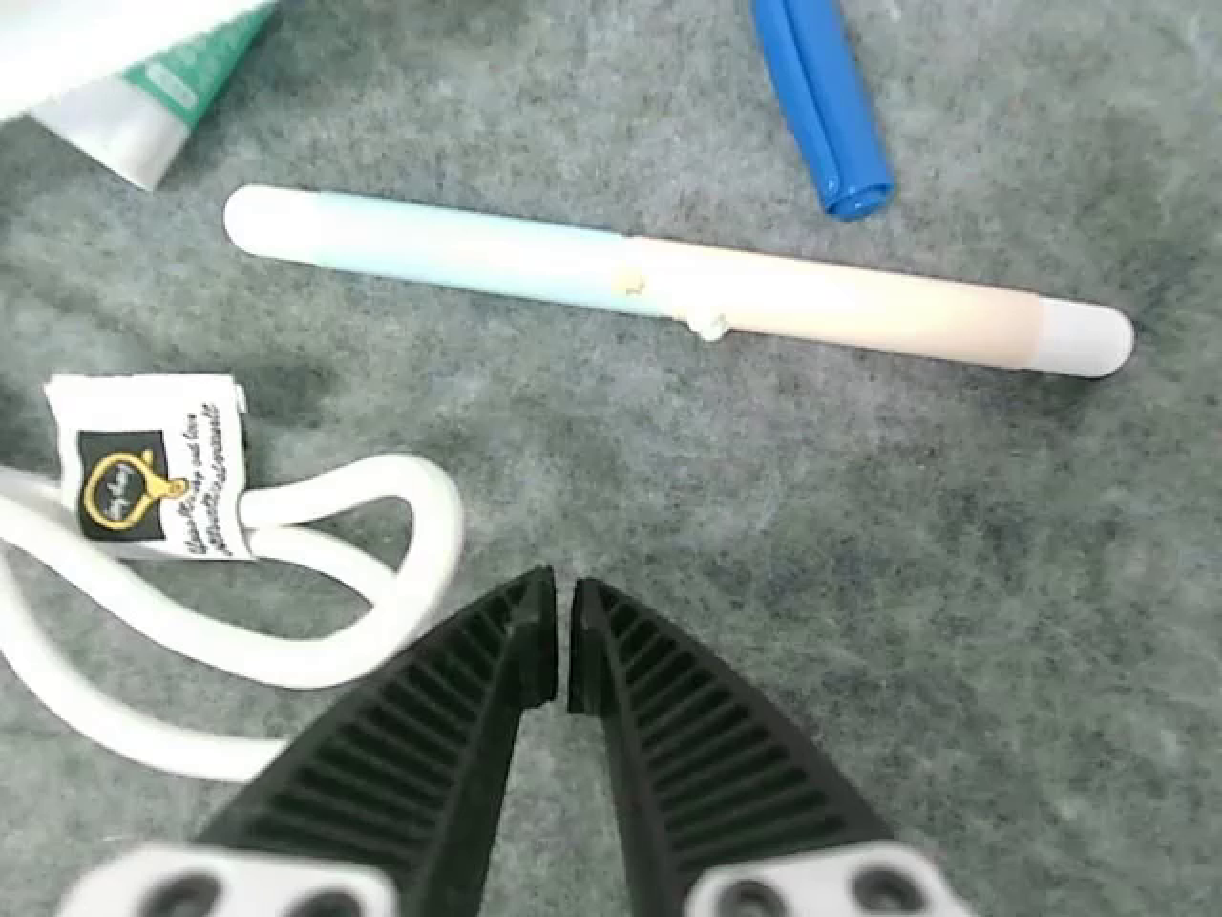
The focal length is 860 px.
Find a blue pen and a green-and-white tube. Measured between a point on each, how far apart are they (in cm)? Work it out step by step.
Blue pen: pixel (825, 106), depth ≈ 13.8 cm
Green-and-white tube: pixel (155, 86), depth ≈ 13.8 cm
Difference across the image ≈ 10.8 cm
Depth difference = 13.8 - 13.8 = 0.0 cm
Total distance = √(difference across the image² + depth difference²) = √(10.8² + 0.0²) = 10.8 cm
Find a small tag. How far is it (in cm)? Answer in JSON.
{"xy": [155, 493], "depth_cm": 14.2}
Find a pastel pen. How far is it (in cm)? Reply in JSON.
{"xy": [669, 285], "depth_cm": 13.7}
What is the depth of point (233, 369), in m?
0.147
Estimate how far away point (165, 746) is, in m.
0.133
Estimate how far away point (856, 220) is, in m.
0.144
